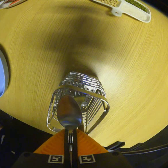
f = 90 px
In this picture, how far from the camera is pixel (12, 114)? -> The camera is 278 mm from pixel (12, 114).
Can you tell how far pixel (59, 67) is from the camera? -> It's roughly 198 mm from the lens.
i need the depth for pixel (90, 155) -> That's 58 mm.
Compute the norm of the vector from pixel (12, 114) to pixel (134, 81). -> Straight line: 444 mm.
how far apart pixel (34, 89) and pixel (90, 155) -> My estimate is 223 mm.
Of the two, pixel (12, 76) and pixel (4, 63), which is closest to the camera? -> Pixel (4, 63), I think.
